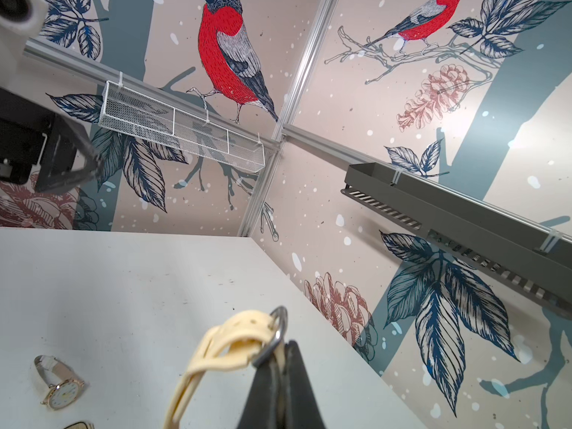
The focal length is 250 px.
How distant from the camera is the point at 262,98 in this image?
83.7 centimetres

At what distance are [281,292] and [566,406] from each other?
0.575 meters

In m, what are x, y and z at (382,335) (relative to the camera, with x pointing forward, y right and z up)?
(0.640, 0.244, -0.285)

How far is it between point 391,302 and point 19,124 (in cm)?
70.6

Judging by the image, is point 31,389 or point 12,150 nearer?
point 12,150

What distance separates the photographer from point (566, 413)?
1.404ft

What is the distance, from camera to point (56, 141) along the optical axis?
21.3 cm

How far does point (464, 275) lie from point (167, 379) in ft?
1.963

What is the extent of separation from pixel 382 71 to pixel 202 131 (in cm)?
53.9

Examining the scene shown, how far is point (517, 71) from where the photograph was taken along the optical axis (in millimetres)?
514

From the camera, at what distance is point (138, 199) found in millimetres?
731

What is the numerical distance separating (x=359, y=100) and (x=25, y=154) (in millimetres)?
746

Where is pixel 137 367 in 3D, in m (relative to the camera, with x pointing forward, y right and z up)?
(0.389, -0.233, -0.223)

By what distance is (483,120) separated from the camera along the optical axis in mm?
546

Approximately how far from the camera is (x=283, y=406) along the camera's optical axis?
0.224ft

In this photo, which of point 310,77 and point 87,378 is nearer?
point 87,378

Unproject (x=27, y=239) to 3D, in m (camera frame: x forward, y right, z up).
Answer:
(0.513, -0.543, -0.050)

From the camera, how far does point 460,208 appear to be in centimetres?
50.7

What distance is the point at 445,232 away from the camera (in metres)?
0.421

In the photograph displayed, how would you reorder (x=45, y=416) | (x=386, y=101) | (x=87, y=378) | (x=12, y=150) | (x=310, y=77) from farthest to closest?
(x=310, y=77) > (x=386, y=101) > (x=87, y=378) > (x=45, y=416) > (x=12, y=150)

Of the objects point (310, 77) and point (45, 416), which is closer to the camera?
point (45, 416)

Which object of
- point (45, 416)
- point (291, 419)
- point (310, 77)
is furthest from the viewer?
point (310, 77)

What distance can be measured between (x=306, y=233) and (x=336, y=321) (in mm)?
266
